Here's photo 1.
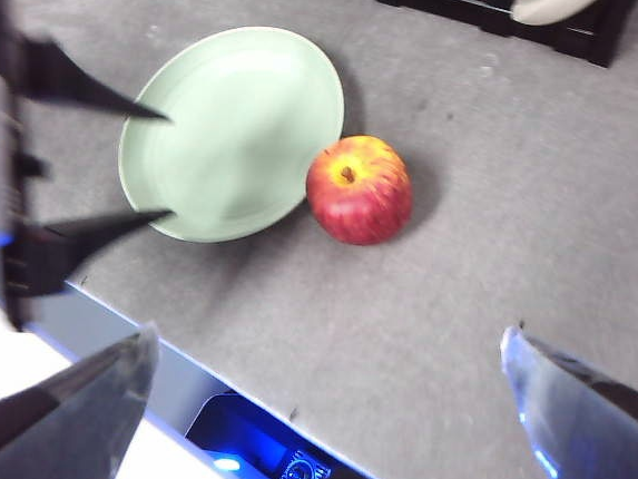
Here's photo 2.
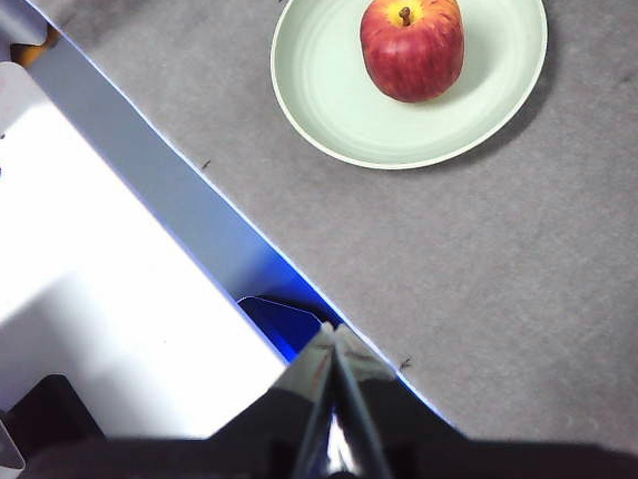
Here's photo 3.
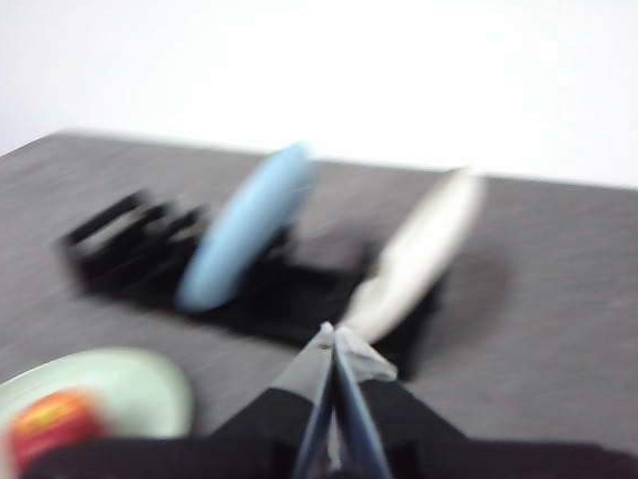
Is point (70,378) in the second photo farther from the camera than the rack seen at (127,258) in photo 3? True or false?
False
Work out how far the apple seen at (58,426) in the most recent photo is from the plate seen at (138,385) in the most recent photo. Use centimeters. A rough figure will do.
11
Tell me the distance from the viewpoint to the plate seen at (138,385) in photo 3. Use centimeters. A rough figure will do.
46
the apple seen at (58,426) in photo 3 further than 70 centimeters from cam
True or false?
False
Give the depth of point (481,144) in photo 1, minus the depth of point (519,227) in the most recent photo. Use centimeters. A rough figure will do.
-29
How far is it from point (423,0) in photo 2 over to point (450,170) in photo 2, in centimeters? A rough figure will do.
11
